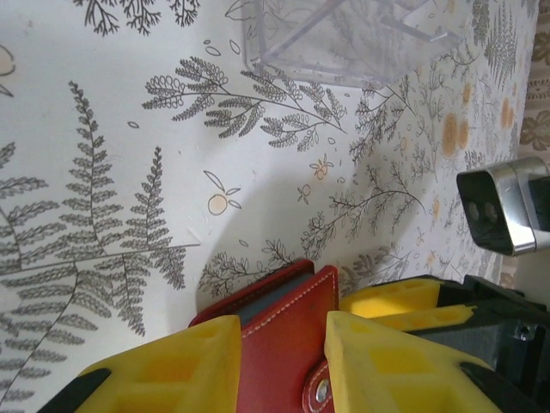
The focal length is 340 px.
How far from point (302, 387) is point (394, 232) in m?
0.13

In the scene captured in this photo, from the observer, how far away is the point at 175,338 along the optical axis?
3.01 inches

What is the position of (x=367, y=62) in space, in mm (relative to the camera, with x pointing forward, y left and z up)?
(185, -50, 80)

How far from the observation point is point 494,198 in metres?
0.15

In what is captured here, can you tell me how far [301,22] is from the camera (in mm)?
144

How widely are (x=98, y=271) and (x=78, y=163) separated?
0.104 feet

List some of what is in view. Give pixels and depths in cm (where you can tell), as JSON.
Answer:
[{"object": "clear plastic box", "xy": [344, 39]}, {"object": "card holder", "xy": [284, 327], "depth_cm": 13.3}]

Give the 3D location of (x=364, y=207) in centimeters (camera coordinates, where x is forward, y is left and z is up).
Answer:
(20.6, -5.3, 0.0)

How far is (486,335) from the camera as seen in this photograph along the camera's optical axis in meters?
0.12

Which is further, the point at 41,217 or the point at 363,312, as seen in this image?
the point at 363,312

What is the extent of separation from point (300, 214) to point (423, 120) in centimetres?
15.2

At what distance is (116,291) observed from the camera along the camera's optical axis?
103mm

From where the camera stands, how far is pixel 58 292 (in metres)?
0.09

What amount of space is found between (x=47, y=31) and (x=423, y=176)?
0.837 feet

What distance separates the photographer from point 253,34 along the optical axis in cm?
12.7

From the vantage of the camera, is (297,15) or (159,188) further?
(297,15)

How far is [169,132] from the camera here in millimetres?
109

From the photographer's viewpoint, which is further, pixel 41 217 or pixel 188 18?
pixel 188 18
